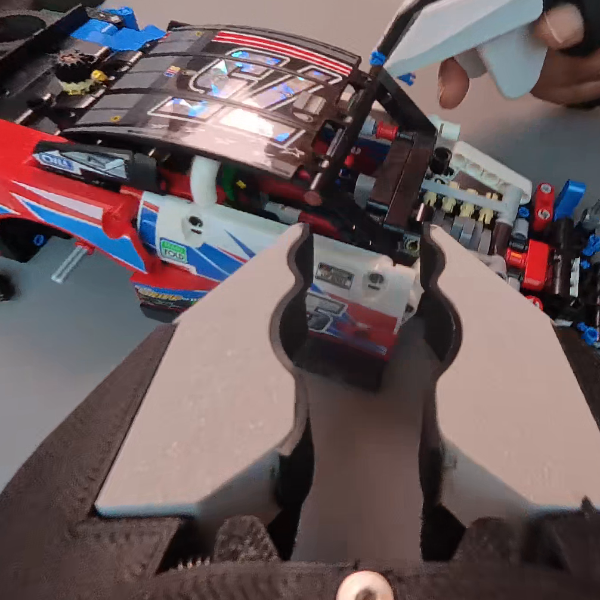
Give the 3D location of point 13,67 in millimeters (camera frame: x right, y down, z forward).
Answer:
(-111, -94, 206)

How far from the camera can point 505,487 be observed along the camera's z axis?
2.49 inches

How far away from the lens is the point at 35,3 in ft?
1.050

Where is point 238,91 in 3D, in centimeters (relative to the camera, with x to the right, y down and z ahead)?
(-1.9, -7.2, 16.4)

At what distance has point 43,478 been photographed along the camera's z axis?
7.4 centimetres

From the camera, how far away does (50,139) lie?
18.4 cm

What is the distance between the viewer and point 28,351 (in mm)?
195

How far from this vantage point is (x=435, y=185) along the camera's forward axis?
0.183 m

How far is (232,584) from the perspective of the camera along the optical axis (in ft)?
0.180

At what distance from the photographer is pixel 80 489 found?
0.071 m

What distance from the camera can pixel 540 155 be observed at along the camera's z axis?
0.247 meters
